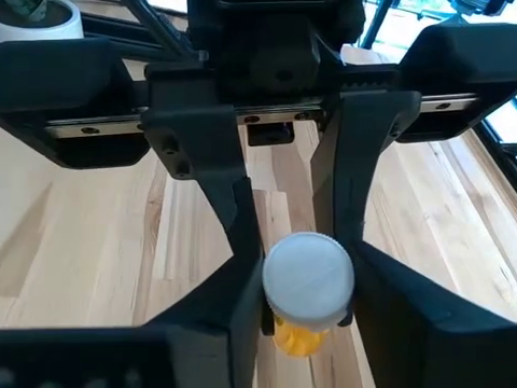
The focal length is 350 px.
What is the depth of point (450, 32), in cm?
12.2
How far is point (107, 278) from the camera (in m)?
0.283
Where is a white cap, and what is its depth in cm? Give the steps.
Position in the image: (308, 280)
Edges: (293, 322), (322, 235)
Apparent span = √((322 - 293)² + (322 - 235)²) = 92 px
True span ≈ 2.5 cm
Distance from the camera = focal length · true span / apparent span = 350 · 2.5 / 92 = 9.5 cm
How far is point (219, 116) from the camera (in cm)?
11.6
